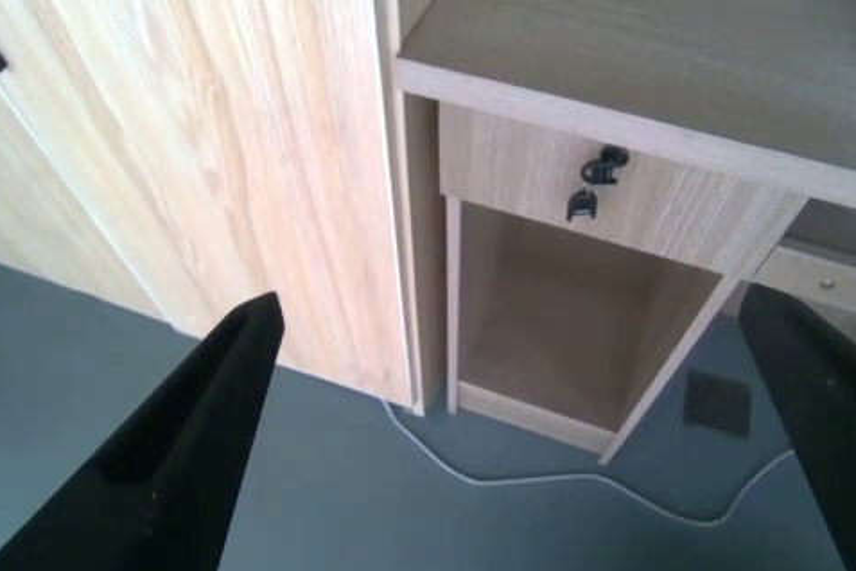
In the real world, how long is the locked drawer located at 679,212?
about 11.5 inches

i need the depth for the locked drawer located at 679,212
about 19.3 inches

